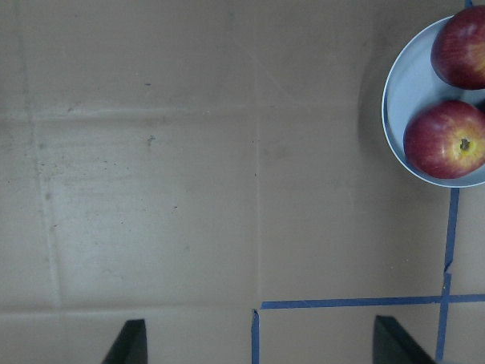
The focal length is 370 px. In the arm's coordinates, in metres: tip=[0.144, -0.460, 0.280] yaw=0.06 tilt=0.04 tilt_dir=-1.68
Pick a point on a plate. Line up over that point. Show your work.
Plate: pixel (414, 87)
Where the gripper would land: (242, 210)
Gap right in the picture ~ 0.189 m
Gap up in the picture ~ 0.136 m
Picture right, in the arm's axes = (cos(yaw), sin(yaw)) = (cos(0.06), sin(0.06)) = (0.998, 0.060)
Picture up, in the arm's axes = (-sin(yaw), cos(yaw)) = (-0.060, 0.998)
Move = gap right * picture right + gap up * picture up = 0.189 * (0.998, 0.060) + 0.136 * (-0.060, 0.998) = (0.180, 0.147) m
New position = tip + move = (0.144, -0.460) + (0.180, 0.147) = (0.324, -0.313) m
Length of the move = sqrt(0.180**2 + 0.147**2) = 0.232 m
Lined up before the move (within 0.02 m)? 0.232 >= 0.02, so no
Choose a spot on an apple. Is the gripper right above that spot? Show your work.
Apple: pixel (445, 136)
Where the gripper would land: (242, 210)
Gap right in the picture ~ 0.194 m
Gap up in the picture ~ 0.081 m
Picture right, in the arm's axes = (cos(yaw), sin(yaw)) = (cos(0.06), sin(0.06)) = (0.998, 0.060)
Picture up, in the arm's axes = (-sin(yaw), cos(yaw)) = (-0.060, 0.998)
Move = gap right * picture right + gap up * picture up = 0.194 * (0.998, 0.060) + 0.081 * (-0.060, 0.998) = (0.189, 0.092) m
New position = tip + move = (0.144, -0.460) + (0.189, 0.092) = (0.333, -0.368) m
Length of the move = sqrt(0.189**2 + 0.092**2) = 0.210 m
Lined up (within 0.02 m)? 0.210 >= 0.02, so no
